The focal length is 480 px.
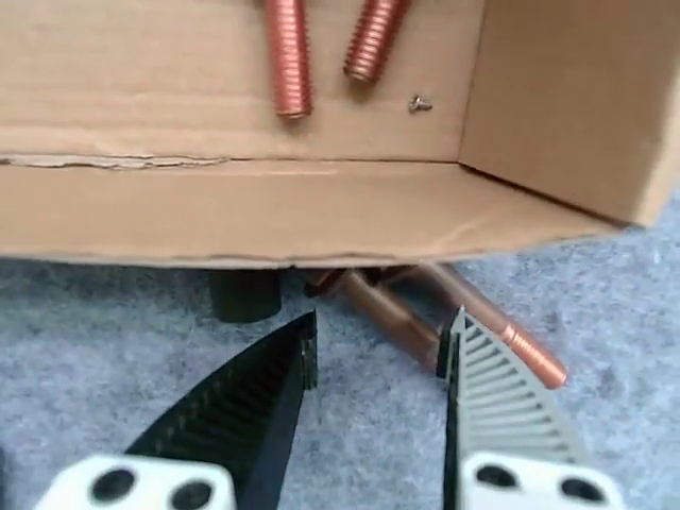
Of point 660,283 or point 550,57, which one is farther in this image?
point 660,283

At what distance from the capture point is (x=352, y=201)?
0.086 m

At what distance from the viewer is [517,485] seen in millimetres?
73

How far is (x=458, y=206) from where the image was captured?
8.1cm

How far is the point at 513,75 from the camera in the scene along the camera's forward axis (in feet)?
0.294

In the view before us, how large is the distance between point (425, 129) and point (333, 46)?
27mm

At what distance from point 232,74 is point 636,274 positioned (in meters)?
0.113

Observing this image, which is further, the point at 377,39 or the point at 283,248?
the point at 377,39

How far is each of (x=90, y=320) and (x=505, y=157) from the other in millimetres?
101

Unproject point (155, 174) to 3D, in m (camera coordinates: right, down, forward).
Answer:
(-0.038, -0.016, 0.103)

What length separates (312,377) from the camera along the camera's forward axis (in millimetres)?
119

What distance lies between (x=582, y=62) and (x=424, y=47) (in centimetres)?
4.0

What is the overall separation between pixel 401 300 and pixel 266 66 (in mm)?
64

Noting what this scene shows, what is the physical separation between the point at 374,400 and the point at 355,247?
0.268 ft

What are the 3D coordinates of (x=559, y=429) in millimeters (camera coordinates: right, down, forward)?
(39, 31, 84)

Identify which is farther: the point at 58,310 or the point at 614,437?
the point at 614,437

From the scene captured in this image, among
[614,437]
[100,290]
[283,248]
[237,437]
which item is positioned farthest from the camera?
[614,437]

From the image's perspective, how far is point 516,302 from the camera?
0.127m

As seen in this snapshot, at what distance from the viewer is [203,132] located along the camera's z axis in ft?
0.351

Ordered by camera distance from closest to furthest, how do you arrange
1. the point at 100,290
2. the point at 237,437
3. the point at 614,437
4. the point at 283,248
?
1. the point at 283,248
2. the point at 237,437
3. the point at 100,290
4. the point at 614,437

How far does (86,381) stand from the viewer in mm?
123

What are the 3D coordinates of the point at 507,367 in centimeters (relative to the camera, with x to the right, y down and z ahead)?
(3.7, 2.5, 10.1)

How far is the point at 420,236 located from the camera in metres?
0.068
